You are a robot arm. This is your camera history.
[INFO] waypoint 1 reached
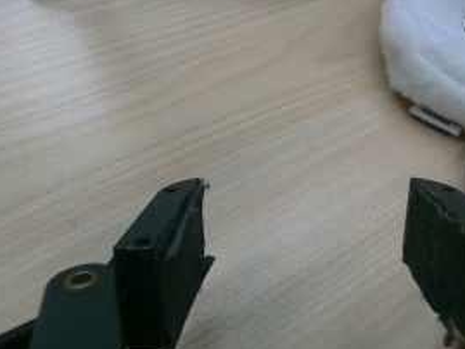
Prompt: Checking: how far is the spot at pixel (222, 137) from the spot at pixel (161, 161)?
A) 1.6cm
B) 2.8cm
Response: B)

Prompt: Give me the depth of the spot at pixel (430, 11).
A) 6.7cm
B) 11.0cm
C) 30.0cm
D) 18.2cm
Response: D)

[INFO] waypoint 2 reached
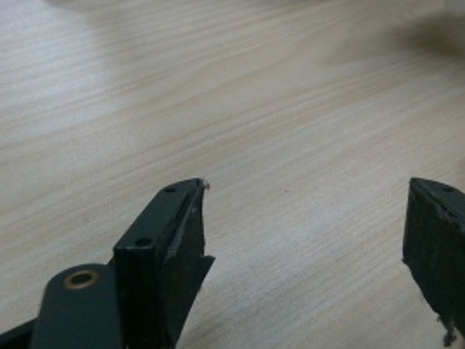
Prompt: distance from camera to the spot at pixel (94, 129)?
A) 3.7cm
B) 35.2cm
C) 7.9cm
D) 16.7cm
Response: D)

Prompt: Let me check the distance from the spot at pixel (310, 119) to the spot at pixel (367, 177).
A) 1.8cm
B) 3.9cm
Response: B)

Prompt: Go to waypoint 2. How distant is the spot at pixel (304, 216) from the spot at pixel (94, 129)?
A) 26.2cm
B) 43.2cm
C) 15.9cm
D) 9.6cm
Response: D)

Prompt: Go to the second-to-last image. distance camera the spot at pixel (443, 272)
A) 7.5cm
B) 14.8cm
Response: A)

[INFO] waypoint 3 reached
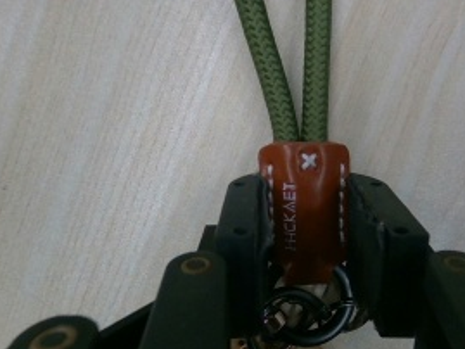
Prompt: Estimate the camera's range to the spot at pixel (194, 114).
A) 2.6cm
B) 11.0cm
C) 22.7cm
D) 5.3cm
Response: B)

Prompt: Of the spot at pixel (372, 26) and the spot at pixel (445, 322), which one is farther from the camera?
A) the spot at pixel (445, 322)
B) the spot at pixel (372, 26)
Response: B)

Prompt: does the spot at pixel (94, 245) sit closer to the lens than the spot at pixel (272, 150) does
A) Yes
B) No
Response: B)

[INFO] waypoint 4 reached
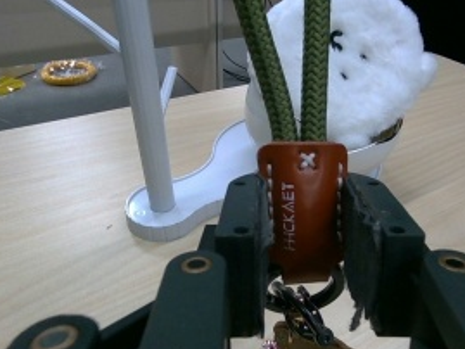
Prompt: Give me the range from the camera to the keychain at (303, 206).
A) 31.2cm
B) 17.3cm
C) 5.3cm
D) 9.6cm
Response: D)

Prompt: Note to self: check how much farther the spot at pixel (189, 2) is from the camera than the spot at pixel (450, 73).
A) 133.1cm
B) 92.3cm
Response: B)

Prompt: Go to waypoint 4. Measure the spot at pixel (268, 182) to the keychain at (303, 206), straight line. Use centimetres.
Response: 1.1cm

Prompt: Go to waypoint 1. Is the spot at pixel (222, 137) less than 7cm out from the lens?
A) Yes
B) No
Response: B)

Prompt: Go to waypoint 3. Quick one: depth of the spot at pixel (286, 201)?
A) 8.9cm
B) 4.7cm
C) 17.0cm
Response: A)

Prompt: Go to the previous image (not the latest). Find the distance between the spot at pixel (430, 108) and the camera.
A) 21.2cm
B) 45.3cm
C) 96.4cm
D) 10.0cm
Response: D)

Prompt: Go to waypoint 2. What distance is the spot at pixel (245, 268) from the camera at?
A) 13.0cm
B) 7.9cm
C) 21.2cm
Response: A)

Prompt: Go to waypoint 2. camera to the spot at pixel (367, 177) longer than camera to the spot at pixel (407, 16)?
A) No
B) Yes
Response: A)

